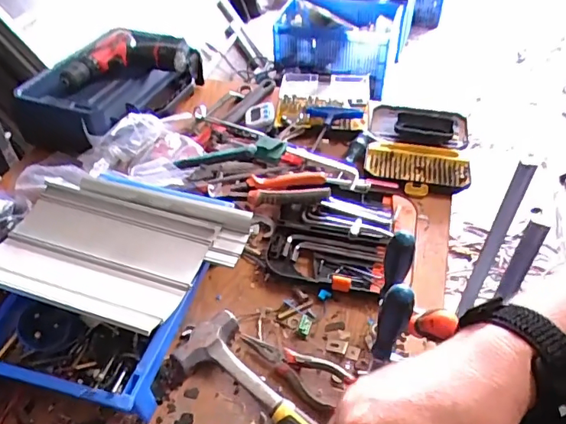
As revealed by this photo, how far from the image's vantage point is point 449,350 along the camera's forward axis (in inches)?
10.53

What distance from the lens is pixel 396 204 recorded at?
754mm

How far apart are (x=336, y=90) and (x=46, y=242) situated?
659 mm

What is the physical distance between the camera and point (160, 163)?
31.73 inches

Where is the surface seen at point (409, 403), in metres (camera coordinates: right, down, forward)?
(0.060, 0.091, 0.233)

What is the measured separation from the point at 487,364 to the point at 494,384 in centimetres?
1.3

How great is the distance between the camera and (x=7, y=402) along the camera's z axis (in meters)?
0.599

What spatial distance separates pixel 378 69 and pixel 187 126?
1.254m

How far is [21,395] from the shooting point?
59.4 centimetres

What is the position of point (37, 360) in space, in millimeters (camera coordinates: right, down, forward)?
(-285, 172, 570)

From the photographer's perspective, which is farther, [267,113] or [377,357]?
[267,113]

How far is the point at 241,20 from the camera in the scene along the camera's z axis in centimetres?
224.7

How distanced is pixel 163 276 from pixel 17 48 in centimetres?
119.5

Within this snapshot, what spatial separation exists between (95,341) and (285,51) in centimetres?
171.9

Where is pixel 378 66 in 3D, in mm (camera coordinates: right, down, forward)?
(381, -577, 1937)

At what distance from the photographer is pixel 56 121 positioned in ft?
2.923

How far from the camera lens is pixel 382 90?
83.94 inches

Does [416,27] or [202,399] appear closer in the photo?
[202,399]

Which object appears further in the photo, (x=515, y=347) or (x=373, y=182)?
(x=373, y=182)

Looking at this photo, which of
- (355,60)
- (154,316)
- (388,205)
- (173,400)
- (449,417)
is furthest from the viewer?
(355,60)

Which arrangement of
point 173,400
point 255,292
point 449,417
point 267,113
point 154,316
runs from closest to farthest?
1. point 449,417
2. point 154,316
3. point 173,400
4. point 255,292
5. point 267,113

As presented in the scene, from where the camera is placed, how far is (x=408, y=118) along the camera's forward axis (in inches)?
35.32

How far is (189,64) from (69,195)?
41.6 centimetres
